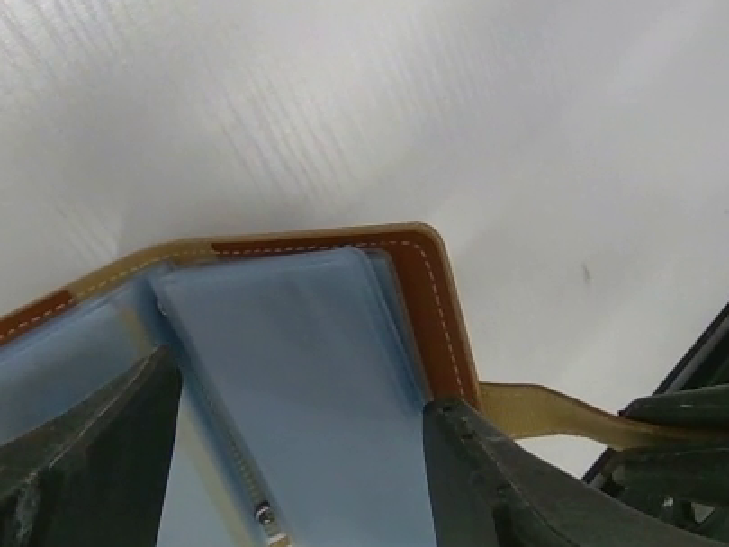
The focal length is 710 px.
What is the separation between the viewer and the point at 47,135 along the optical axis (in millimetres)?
159

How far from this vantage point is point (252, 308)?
0.524ft

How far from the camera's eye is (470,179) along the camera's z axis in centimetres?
24.4

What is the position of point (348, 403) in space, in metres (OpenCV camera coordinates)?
(-0.004, 0.031, 0.163)

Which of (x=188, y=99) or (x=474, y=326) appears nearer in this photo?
(x=188, y=99)

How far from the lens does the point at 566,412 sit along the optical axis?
15.4 centimetres

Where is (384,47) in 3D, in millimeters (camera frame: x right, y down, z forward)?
(6, -66, 213)

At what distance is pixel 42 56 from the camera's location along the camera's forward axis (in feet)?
0.51

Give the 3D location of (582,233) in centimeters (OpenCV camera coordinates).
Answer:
(8.6, -1.6, 28.6)

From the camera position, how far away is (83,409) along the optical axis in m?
0.12

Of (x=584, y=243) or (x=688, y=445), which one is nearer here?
(x=688, y=445)

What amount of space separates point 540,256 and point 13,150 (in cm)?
18.8

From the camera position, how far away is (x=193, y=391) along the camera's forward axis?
0.585 feet

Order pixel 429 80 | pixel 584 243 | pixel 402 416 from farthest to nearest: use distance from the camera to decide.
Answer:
pixel 584 243, pixel 429 80, pixel 402 416

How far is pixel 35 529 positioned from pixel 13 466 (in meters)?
0.02

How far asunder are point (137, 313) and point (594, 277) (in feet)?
0.65

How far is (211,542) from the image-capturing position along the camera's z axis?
18.7cm

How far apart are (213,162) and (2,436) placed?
0.08 m

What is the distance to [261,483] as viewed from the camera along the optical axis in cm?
19.0

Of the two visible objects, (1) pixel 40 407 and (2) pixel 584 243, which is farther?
(2) pixel 584 243

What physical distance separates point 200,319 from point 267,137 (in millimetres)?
56

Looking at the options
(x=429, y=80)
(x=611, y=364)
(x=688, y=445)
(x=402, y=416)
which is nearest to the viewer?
(x=688, y=445)

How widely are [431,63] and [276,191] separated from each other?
6.8 centimetres
